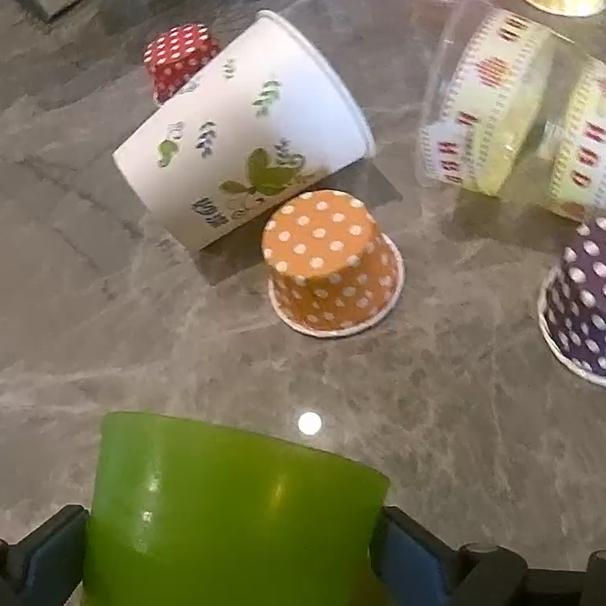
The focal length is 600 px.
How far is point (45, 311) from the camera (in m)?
0.258
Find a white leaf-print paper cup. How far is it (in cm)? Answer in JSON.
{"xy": [267, 117], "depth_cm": 18.4}
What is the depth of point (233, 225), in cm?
21.6
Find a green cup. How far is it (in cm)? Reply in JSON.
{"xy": [227, 543], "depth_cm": 10.4}
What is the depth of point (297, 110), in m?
0.183
